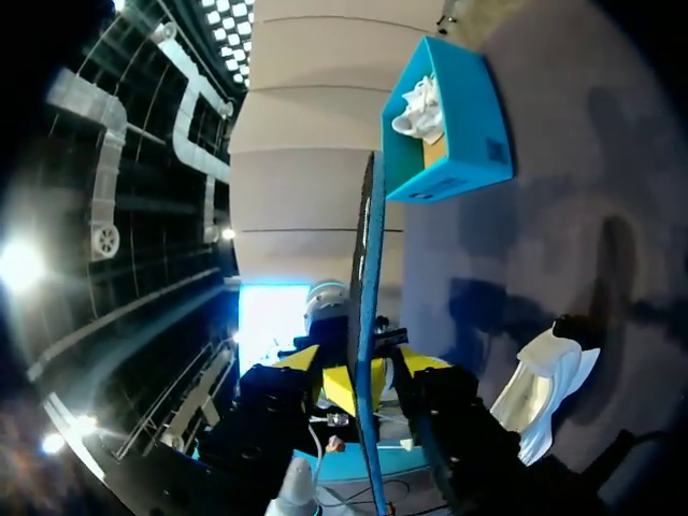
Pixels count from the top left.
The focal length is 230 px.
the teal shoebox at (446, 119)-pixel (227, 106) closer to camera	teal shoebox at (446, 119)
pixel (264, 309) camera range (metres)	1.756
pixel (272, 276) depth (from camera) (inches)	75.8
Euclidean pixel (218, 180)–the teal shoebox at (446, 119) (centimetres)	660.1
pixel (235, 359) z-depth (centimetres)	584.7
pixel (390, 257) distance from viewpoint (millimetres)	1997
